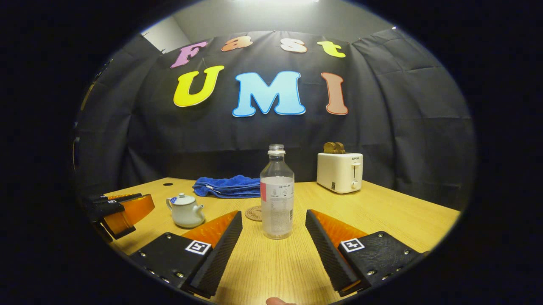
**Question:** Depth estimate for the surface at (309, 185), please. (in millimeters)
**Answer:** 551 millimeters

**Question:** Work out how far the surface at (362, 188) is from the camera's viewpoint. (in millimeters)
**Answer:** 438 millimeters

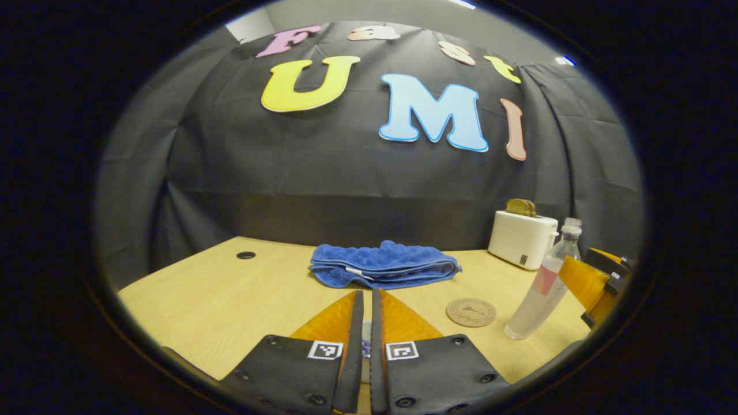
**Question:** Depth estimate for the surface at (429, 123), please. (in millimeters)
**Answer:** 497 millimeters

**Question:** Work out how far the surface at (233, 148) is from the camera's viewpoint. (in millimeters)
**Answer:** 459 millimeters

